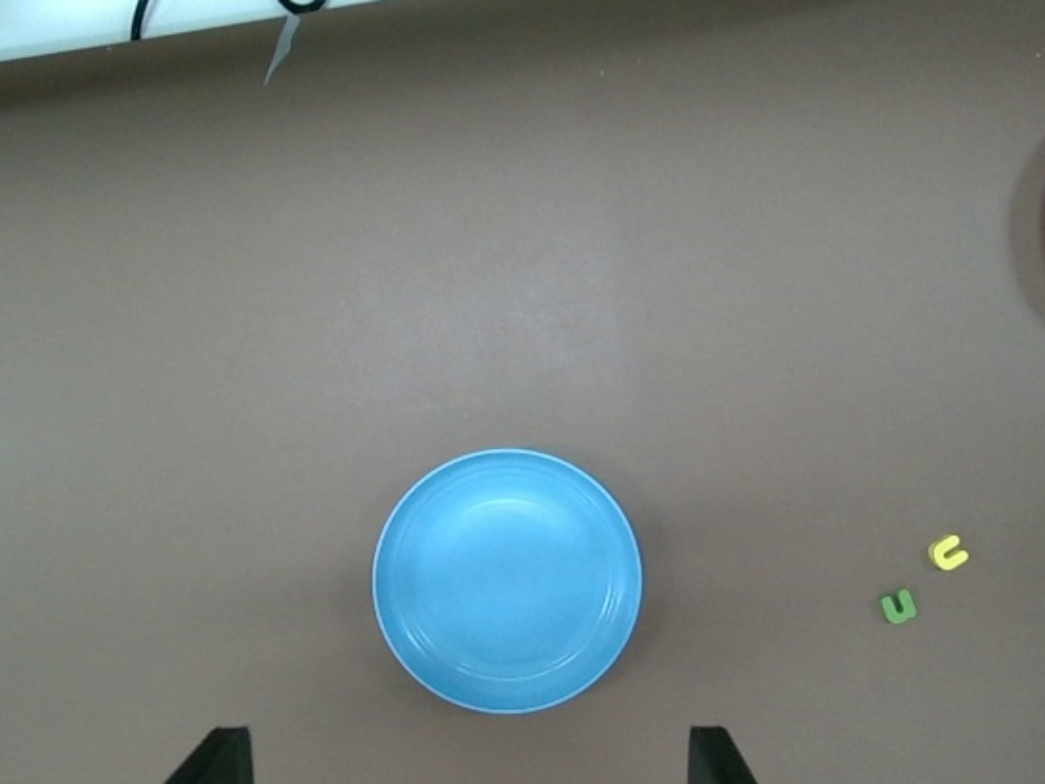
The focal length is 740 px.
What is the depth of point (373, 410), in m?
0.56
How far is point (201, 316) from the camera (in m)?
0.55
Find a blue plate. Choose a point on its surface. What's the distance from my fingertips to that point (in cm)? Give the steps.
Where the fingertips would meet: at (473, 743), depth ≈ 16.4 cm
Blue plate: at (507, 565), depth ≈ 56.4 cm
Forward = object depth - fingertip depth = 56.4 - 16.4 = 40.0 cm
Right of the fingertips ≈ 0.1 cm
Down from the fingertips ≈ 1.5 cm
Straight-line distance = √(forward² + right² + down²) = √(40.0² + 0.1² + 1.5²) = 40.0 cm
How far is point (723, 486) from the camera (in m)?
0.57
